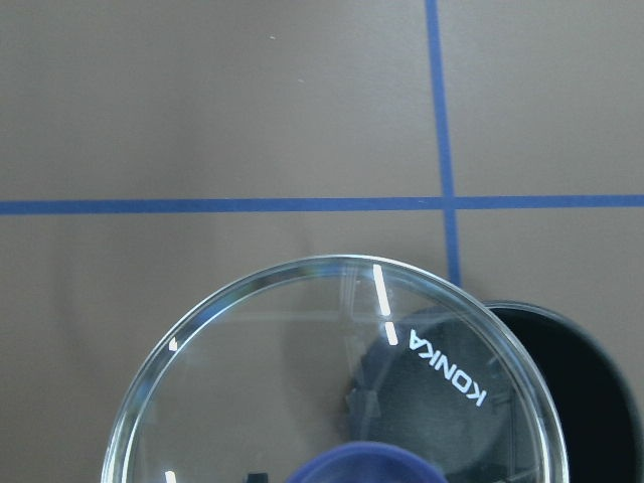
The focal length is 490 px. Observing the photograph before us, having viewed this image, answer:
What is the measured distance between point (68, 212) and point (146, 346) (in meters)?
0.11

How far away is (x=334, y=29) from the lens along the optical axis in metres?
0.39

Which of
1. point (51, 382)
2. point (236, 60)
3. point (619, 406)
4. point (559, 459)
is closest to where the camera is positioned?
point (559, 459)

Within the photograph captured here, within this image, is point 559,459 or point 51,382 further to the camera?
point 51,382

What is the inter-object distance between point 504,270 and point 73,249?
319mm

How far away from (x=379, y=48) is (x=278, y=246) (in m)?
0.18

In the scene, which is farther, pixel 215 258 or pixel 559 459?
pixel 215 258

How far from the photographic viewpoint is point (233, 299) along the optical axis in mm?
220

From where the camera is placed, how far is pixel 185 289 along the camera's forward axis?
0.35 m

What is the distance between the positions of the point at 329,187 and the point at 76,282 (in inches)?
7.57

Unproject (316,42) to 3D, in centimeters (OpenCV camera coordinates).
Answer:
(-3.7, -15.7, 38.7)

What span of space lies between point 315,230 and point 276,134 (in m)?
0.08

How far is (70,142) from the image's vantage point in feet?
1.17

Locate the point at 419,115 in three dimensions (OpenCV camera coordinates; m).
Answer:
(0.044, -0.100, 0.390)

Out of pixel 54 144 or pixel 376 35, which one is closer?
pixel 54 144

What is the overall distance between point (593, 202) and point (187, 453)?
0.34 metres

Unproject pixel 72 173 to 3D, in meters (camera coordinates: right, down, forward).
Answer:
(-0.210, -0.049, 0.354)

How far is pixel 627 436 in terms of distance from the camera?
292 mm

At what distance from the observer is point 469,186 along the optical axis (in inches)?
15.30

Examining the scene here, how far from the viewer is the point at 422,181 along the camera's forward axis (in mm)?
385

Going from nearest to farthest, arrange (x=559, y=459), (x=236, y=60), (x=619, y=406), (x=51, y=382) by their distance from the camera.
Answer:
(x=559, y=459)
(x=619, y=406)
(x=51, y=382)
(x=236, y=60)

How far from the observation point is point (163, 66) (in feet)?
1.21

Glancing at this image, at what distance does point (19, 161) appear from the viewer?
350 millimetres
